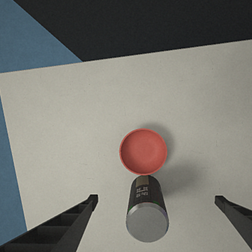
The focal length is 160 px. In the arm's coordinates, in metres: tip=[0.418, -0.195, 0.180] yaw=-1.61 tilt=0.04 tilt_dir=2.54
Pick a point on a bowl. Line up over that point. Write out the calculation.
Bowl: at (143, 152)
Spot straight below the gripper: (147, 149)
Offset right in the image ≈ -0.010 m
Offset up in the image ≈ -0.005 m
Image right, in the arm's axes = (cos(yaw), sin(yaw)) = (cos(-1.61), sin(-1.61)) = (-0.039, -0.999)
Image up, in the arm's axes = (-sin(yaw), cos(yaw)) = (0.999, -0.039)
Move = offset right × image right + offset up × image up = -0.010 × (-0.039, -0.999) + (-0.005) × (0.999, -0.039) = (-0.005, 0.010) m
Target = tip + move = (0.418, -0.195) + (-0.005, 0.010) = (0.413, -0.185) m
Distance to move = √((-0.005)² + 0.010²) = 0.011 m
Lined up before the move (within 0.02 m)? 0.011 < 0.02, so yes
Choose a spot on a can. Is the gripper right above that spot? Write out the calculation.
Can: at (146, 210)
Spot straight below the gripper: (147, 149)
Offset right in the image ≈ -0.005 m
Offset up in the image ≈ -0.067 m
Image right, in the arm's axes = (cos(yaw), sin(yaw)) = (cos(-1.61), sin(-1.61)) = (-0.039, -0.999)
Image up, in the arm's axes = (-sin(yaw), cos(yaw)) = (0.999, -0.039)
Move = offset right × image right + offset up × image up = -0.005 × (-0.039, -0.999) + (-0.067) × (0.999, -0.039) = (-0.067, 0.008) m
Target = tip + move = (0.418, -0.195) + (-0.067, 0.008) = (0.351, -0.187) m
Distance to move = √((-0.067)² + 0.008²) = 0.067 m
Lined up (within 0.02 m)? 0.067 ≥ 0.02, so no
